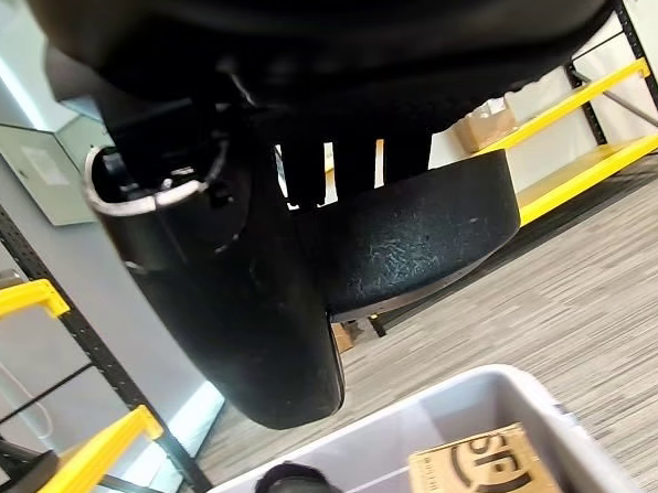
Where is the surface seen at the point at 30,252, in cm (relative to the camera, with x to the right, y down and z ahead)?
(-72.5, 1.3, 78.4)

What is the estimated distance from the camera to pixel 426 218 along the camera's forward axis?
8.5 centimetres

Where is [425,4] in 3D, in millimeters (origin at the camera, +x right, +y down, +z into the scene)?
(13, -32, 46)

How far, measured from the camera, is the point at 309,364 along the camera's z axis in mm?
71

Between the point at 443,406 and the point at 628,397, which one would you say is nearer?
the point at 443,406

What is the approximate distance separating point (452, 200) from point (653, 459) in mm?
908

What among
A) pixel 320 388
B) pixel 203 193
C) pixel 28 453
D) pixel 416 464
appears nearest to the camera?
pixel 203 193

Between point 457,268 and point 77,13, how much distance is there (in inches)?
3.32

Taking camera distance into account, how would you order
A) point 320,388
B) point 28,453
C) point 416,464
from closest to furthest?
point 320,388
point 416,464
point 28,453

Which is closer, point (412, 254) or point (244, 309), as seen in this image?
point (244, 309)

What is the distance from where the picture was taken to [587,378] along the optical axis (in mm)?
878

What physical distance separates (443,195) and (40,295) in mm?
1000

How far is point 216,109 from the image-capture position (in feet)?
0.174

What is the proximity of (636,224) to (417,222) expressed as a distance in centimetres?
183.6

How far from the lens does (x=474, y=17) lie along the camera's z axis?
45 mm

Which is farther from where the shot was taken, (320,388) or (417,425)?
(417,425)

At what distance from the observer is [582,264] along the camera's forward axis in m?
1.380

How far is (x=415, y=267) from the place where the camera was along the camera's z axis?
0.266 ft

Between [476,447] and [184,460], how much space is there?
0.827 m

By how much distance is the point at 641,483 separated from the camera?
60.4 centimetres

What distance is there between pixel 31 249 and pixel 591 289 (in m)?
1.710

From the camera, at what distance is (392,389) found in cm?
129.1

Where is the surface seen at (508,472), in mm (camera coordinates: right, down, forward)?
(159, 201, 292)
